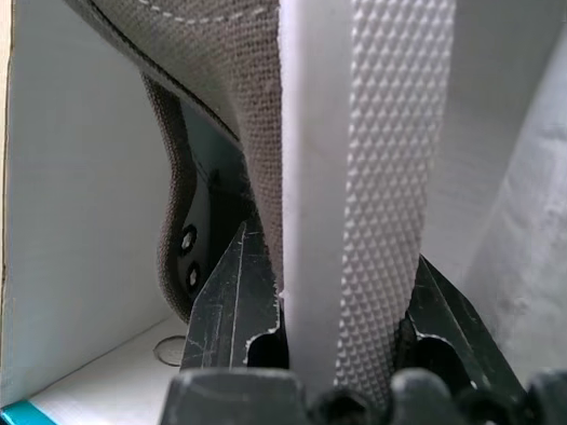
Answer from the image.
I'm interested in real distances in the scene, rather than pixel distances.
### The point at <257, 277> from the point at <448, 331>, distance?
3.0 cm

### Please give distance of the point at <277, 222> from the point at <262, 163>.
1.0 cm

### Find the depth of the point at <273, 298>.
6.7 cm

